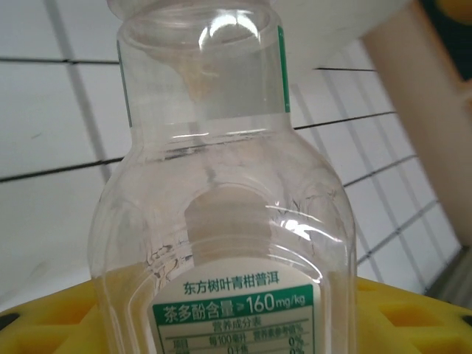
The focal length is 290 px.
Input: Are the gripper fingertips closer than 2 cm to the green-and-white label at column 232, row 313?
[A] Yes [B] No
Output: [B] No
